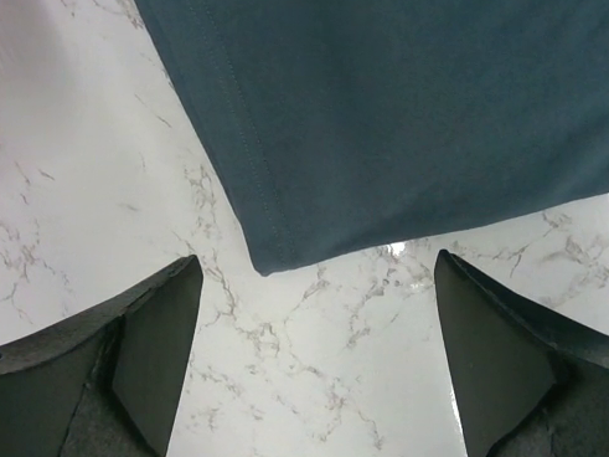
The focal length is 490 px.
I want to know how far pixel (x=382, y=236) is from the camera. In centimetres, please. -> It's 22 cm away.
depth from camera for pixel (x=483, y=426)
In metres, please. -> 0.11 m.
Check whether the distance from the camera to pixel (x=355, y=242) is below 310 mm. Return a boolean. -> true
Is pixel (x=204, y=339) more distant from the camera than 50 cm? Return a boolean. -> false
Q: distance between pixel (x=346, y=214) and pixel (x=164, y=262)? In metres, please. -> Roughly 0.10 m.
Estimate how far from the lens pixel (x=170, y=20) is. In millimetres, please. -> I'd say 200 mm.
